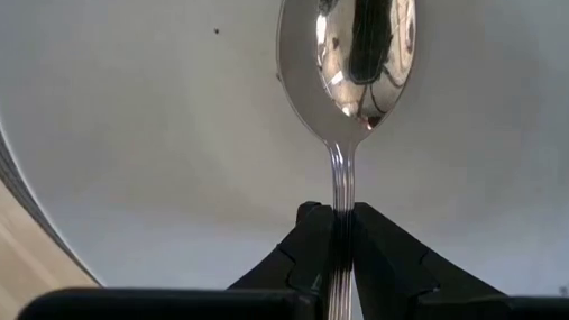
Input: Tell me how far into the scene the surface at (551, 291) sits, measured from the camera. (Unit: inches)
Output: 5.4 in
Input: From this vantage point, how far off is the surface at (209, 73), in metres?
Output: 0.139 m
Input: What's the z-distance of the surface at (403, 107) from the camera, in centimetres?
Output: 12.0 cm
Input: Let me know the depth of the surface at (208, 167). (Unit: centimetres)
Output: 16.0 cm
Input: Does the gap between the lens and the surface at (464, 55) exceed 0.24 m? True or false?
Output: false
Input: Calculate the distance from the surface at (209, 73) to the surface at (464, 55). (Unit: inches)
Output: 3.5 in
